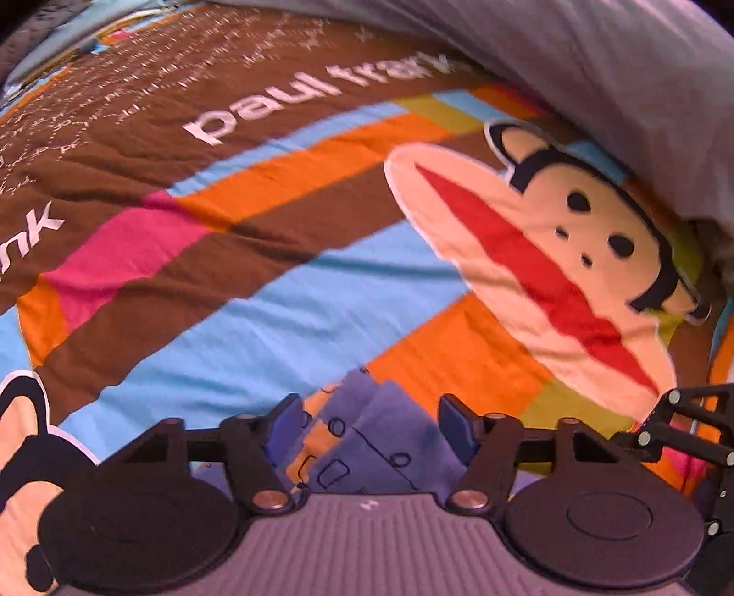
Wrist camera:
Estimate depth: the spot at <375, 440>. 6.4 in from the camera.
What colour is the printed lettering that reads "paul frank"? The lettering is white.
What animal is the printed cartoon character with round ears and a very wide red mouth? It is a cartoon monkey.
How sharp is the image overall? Slightly soft and grainy
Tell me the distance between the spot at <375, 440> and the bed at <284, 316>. I get 3.8 in.
